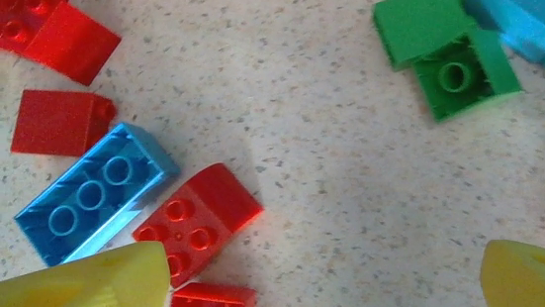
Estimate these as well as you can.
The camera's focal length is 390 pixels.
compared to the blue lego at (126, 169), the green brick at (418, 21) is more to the right in this shot.
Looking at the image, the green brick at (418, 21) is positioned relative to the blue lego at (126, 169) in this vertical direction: up.
